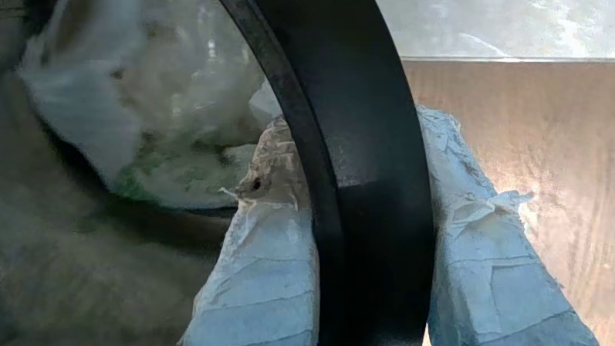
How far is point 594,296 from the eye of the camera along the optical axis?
732 mm

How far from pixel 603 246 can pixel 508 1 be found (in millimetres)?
379

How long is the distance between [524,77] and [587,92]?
8.8cm

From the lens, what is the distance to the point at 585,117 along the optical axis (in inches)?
26.15

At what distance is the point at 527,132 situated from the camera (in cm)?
67.4

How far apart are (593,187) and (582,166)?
3.6 centimetres

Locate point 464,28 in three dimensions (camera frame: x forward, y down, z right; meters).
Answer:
(0.646, -0.191, 0.208)

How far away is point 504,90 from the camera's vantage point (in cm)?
66.3

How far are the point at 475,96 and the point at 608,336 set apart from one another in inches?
15.93

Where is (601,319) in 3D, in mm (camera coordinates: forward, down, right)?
(737, 219, 440)

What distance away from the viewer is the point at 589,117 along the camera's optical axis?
0.66 meters

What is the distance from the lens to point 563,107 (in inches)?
26.09

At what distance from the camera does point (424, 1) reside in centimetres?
64.0

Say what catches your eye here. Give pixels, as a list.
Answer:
- trash bag [133, 79]

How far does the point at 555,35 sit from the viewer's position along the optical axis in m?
0.64
